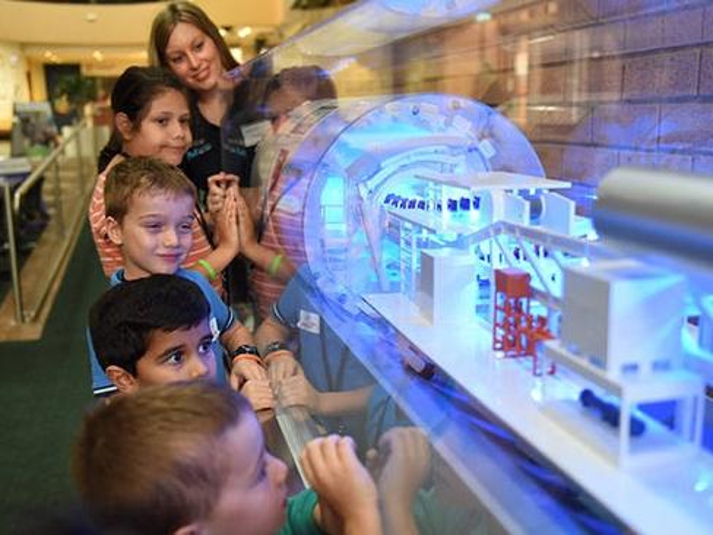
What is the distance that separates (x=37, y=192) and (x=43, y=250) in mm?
743

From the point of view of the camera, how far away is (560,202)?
105 centimetres

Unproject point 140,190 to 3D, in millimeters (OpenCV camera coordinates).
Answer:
(-461, -164, 1611)

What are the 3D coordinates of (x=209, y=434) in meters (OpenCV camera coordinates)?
(-0.17, 0.19, 0.86)

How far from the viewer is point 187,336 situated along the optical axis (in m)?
1.42

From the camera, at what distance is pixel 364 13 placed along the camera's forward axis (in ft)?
5.00

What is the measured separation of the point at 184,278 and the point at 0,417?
2.63 m

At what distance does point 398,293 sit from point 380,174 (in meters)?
0.27

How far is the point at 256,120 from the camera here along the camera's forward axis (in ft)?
6.74

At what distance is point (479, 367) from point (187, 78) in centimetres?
155

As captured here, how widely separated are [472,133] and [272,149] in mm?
646

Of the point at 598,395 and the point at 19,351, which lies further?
the point at 19,351

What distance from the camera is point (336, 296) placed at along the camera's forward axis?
146cm

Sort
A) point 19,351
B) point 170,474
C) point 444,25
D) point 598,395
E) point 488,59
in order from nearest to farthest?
point 598,395
point 170,474
point 444,25
point 488,59
point 19,351

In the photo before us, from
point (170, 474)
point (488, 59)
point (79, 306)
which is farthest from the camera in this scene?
point (79, 306)

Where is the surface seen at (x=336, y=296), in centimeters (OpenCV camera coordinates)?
(-4, 6, 146)

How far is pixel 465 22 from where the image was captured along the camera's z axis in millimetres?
2117

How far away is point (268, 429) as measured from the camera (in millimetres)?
1222

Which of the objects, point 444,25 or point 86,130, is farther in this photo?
point 86,130

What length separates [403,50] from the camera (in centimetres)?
197

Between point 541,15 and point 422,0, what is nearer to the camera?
point 422,0

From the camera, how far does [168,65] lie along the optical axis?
214 cm

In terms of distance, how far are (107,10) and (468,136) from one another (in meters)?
19.8
